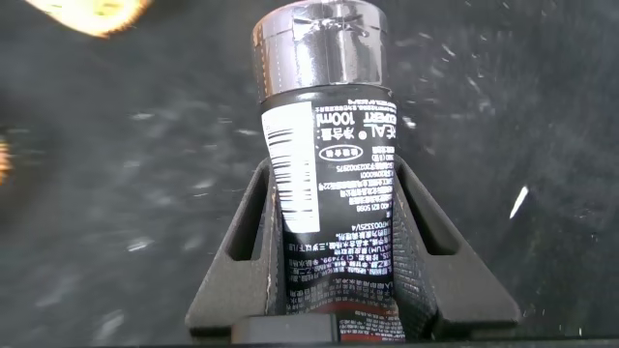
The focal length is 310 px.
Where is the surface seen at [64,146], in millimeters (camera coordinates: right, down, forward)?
(-144, -16, 187)

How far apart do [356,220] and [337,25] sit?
0.056 meters

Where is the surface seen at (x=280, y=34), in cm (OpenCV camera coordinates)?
(-0.6, -4.0, 9.0)

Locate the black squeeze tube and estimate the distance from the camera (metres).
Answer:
[329, 202], 0.089 metres

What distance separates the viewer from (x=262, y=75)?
9.7 cm

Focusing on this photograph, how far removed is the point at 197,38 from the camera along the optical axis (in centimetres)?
20.3

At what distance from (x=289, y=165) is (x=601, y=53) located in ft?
0.756

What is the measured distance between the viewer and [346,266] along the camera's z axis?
9.1cm

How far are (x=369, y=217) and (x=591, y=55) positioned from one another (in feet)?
0.696

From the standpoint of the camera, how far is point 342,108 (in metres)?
0.088

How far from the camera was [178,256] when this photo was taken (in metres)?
0.170

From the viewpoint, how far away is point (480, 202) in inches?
6.87

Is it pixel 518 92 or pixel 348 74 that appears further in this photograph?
pixel 518 92

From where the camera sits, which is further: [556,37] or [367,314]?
[556,37]

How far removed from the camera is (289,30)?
8.9 centimetres

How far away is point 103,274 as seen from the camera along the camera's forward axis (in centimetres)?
16.9

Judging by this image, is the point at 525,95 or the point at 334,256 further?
the point at 525,95

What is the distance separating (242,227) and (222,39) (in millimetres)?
157
